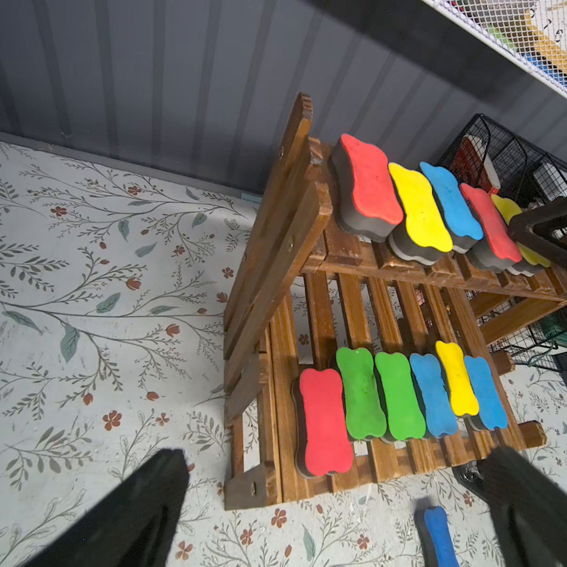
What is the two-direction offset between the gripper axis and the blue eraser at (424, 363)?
In gripper coordinates, pointing the fingers straight at the blue eraser at (424, 363) calls for a shift of 3.5 inches to the right and 4.4 inches down.
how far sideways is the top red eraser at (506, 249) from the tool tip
To be in line with the top red eraser at (506, 249), the fingertips should slide 5.1 inches to the right.
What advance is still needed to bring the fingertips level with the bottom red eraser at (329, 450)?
Counting only the direction the gripper points, the bottom red eraser at (329, 450) is ahead of the jaw tips by 3.4 inches.
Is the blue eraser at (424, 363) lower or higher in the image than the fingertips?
In the image, the blue eraser at (424, 363) appears higher than the fingertips.
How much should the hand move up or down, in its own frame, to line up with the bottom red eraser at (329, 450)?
In the gripper's own frame, the vertical correction needed to align with the bottom red eraser at (329, 450) is 4.3 inches down.
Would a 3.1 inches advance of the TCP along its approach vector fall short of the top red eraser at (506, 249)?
Yes.
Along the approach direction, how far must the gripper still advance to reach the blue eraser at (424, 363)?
Along where the gripper points, the separation between its tips and the blue eraser at (424, 363) is 6.9 inches.
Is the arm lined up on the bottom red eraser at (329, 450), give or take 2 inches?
No.
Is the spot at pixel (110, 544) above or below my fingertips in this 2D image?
In the 2D image, the spot at pixel (110, 544) is below the fingertips.
